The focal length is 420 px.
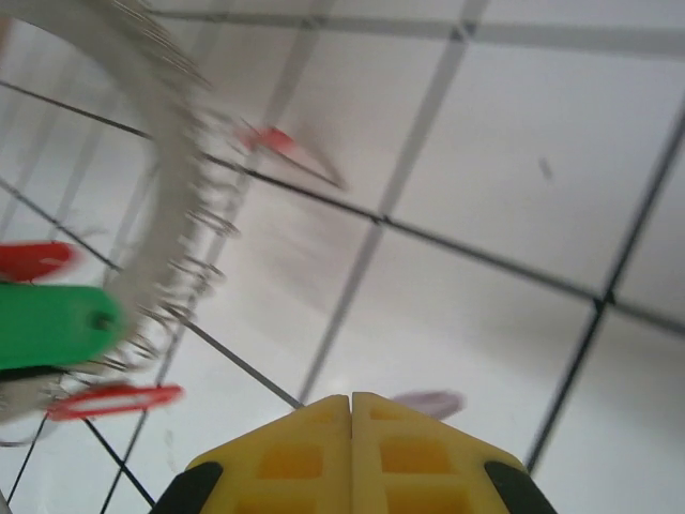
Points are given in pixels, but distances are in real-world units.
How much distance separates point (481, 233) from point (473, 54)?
0.292 ft

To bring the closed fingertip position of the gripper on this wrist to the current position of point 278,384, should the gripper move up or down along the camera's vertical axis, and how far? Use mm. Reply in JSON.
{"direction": "down", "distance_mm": 29}

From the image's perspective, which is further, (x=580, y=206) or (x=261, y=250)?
(x=261, y=250)

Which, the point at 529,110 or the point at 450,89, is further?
the point at 450,89

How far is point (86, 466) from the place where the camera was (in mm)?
281

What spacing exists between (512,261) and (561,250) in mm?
19

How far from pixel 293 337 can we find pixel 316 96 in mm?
138

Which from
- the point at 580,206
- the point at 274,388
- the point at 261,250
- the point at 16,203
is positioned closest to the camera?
the point at 580,206

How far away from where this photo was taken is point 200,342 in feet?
0.822

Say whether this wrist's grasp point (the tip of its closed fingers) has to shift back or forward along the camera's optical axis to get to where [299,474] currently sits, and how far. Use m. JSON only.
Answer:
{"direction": "back", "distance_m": 0.022}

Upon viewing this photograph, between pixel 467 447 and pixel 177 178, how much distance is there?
0.396 feet

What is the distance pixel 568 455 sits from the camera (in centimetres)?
14.8

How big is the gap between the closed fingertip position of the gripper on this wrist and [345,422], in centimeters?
1.9

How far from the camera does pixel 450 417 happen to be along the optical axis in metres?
0.171

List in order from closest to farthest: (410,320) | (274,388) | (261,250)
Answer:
(410,320) → (274,388) → (261,250)

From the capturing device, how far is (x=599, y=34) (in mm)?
173

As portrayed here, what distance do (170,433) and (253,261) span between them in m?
0.113

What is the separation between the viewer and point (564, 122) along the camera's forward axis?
0.566 feet

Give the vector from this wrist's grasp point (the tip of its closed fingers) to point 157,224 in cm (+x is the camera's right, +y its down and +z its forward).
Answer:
(-6.4, -4.7, 4.8)

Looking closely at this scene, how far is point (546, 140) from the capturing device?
0.573ft

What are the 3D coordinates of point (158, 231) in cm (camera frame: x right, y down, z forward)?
(-6.2, -1.0, 14.2)

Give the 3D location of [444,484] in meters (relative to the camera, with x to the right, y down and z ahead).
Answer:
(0.014, 0.031, 0.058)

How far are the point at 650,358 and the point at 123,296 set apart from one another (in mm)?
179

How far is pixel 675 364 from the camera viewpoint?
13.9 centimetres

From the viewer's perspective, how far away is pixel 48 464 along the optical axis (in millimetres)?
302

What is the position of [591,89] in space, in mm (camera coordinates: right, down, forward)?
(101, -70, 170)

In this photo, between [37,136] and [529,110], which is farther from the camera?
[37,136]
